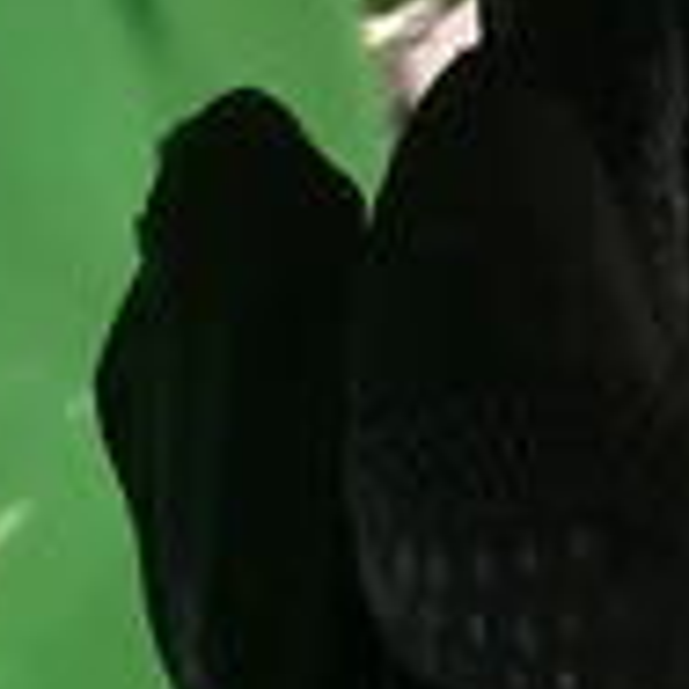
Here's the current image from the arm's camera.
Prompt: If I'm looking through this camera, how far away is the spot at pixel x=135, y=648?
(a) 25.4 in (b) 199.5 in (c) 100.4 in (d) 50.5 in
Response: d

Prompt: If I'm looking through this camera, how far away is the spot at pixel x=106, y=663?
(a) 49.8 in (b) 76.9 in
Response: a

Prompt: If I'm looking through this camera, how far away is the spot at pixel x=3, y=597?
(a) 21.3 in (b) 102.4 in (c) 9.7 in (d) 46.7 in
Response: d

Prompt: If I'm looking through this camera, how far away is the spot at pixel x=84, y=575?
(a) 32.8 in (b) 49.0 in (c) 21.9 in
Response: b

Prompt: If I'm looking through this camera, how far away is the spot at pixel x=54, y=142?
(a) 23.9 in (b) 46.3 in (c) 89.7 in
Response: b

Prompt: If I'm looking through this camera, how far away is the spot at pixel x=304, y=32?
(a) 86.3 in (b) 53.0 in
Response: b

